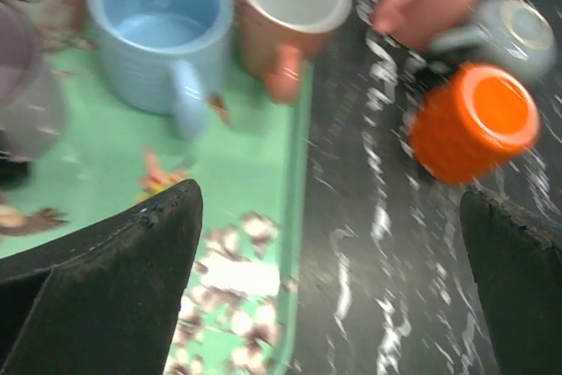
Prompt: Which image half, left or right, should the arm drop a lid in so it shares a side with the handle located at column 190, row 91?
Response: left

Prompt: Drag the handle horizontally toward the nearest side edge of the frame. Which of its sides is at the back, right or left?
Response: right

